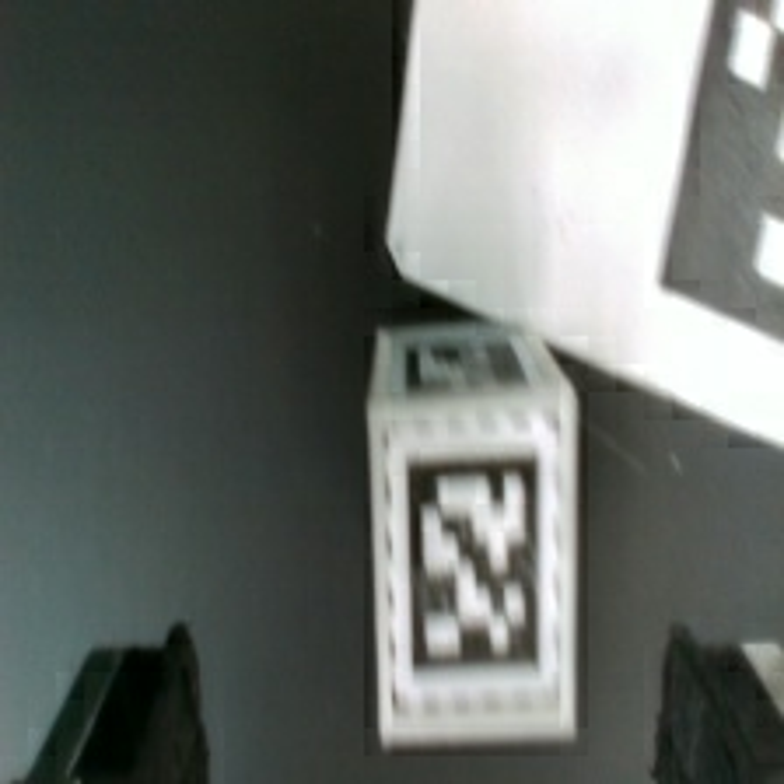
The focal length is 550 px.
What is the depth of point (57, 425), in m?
0.116
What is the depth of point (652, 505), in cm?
11.5
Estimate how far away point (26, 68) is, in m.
0.106
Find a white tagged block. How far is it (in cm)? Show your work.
Location: (474, 425)
Endpoints: (376, 533), (575, 533)
Size in the image = 575 - 376 = 199 px
Actual size ≈ 3.1 cm
Depth = focal length · actual size / size in the image = 550 · 3.1 / 199 = 8.6 cm
